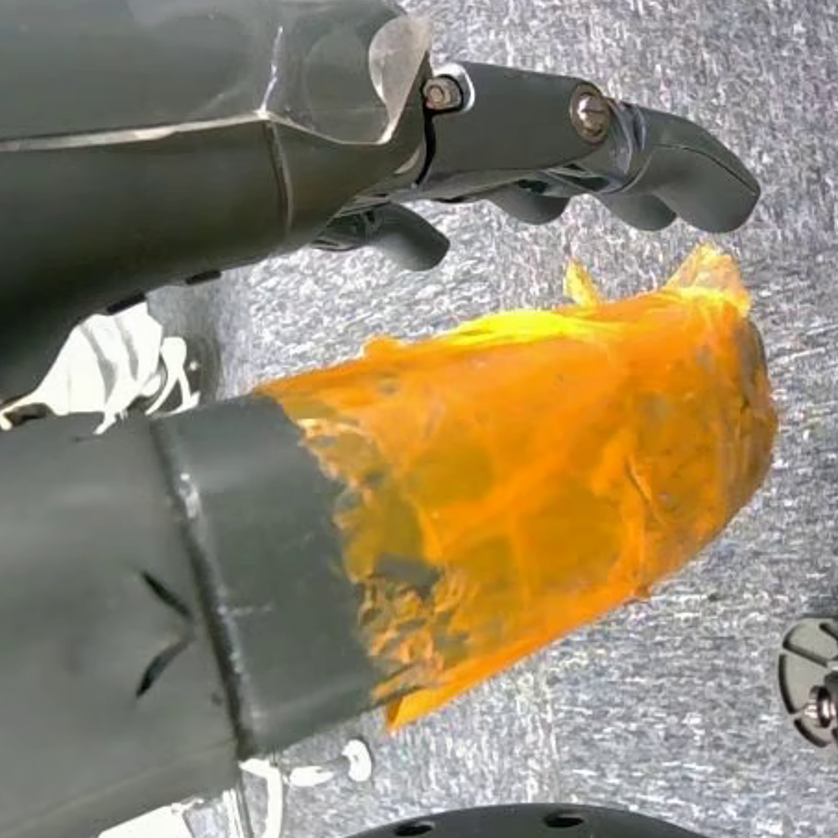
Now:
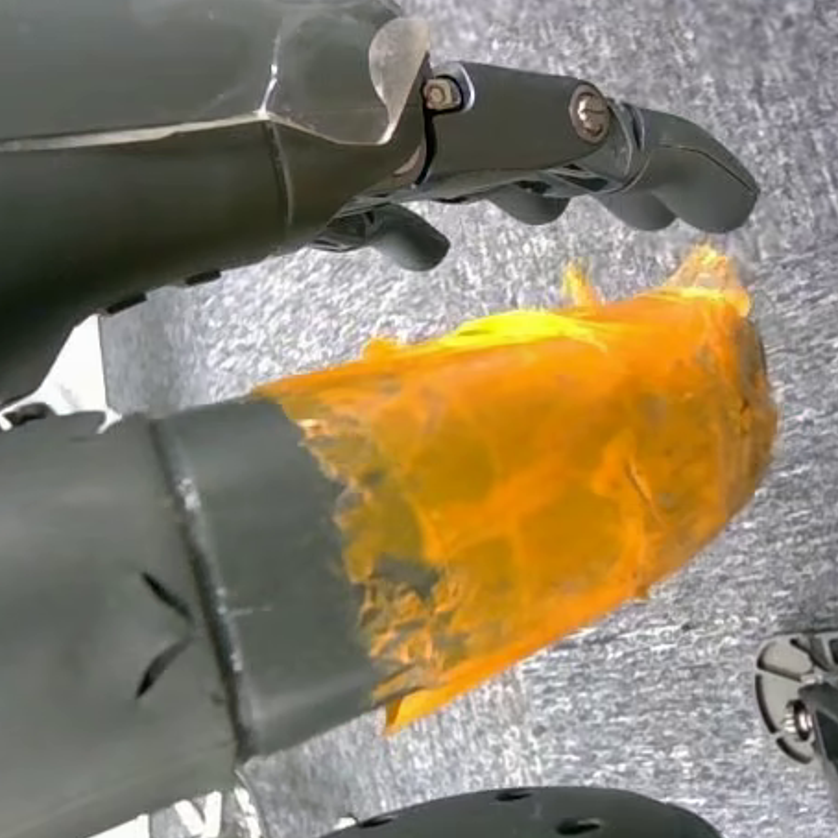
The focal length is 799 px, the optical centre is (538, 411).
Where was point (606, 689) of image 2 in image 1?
[624, 649]
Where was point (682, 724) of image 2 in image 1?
[697, 692]
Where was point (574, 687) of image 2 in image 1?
[593, 643]
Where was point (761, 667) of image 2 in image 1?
[786, 647]
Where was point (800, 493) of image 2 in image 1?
out of view
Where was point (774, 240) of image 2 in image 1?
out of view
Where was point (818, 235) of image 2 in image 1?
out of view
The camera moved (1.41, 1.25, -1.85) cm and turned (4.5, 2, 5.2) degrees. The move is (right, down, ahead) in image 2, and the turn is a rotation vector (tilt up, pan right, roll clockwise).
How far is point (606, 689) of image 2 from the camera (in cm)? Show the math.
Same point in image 1: (624, 649)
Lens distortion: small
Without the rotation = (624, 649) rotated by (-4.5, -2, -5.2) degrees = (622, 710)
Shift in y = 710 - 689 = 21 px
Pixels from centre = 710 - 411 = 299 px
Depth = (focal length × move down - pixels from centre × move ahead) / shift = (799 × 1.25 - 299 × (-1.85)) / 21 = (998.75 - (-553.15)) / 21 = 1551.9 / 21 = 73.9 cm
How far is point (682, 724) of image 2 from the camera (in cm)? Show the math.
Same point in image 1: (697, 692)
Lens distortion: small
Without the rotation = (697, 692) rotated by (-4.5, -2, -5.2) degrees = (701, 747)
Shift in y = 747 - 724 = 23 px
Pixels from centre = 747 - 411 = 336 px
Depth = (focal length × move down - pixels from centre × move ahead) / shift = (799 × 1.25 - 336 × (-1.85)) / 23 = (998.75 - (-621.6)) / 23 = 1620.35 / 23 = 70.5 cm
